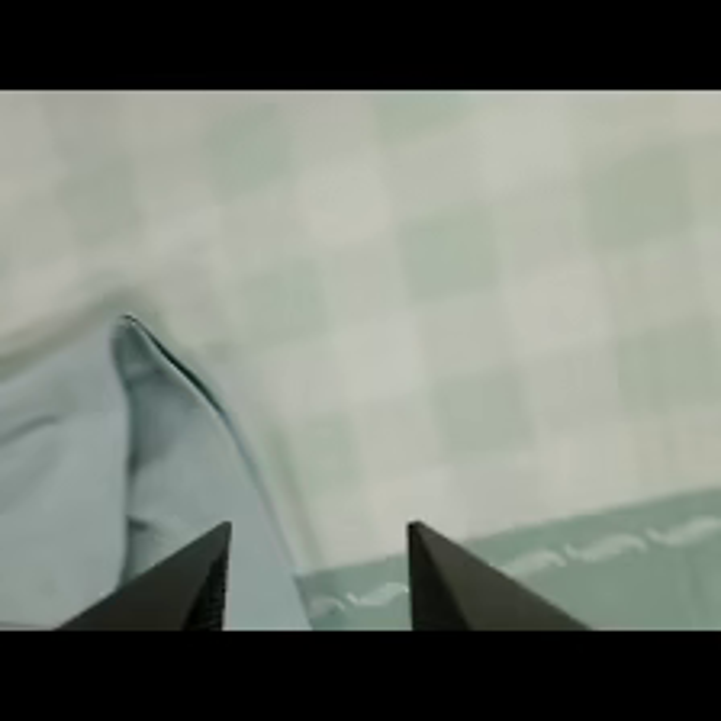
depth reading for the point at 568,416 - 34.3 centimetres.
measured depth of the point at 94,185 - 38.8 centimetres.
the point at 91,197 observed depth - 39.0 centimetres.
the point at 78,497 camera depth - 41.4 centimetres.
the point at 574,423 depth from viewpoint - 34.3 centimetres.
3D dist the point at 30,564 to the point at 78,497 - 5.3 centimetres.
the point at 30,564-the point at 452,436 closer to camera - The point at 452,436.
